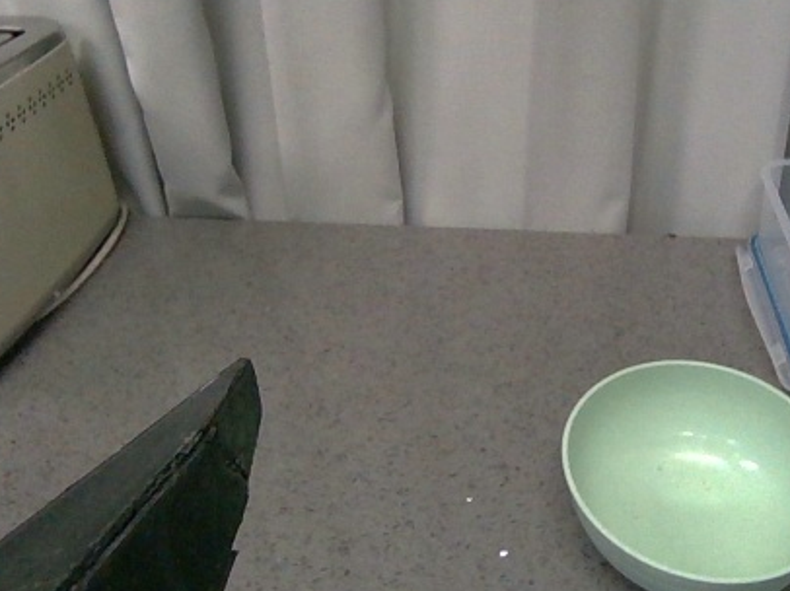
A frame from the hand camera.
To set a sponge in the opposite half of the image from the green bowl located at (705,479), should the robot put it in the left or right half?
left
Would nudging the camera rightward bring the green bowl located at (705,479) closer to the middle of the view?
yes
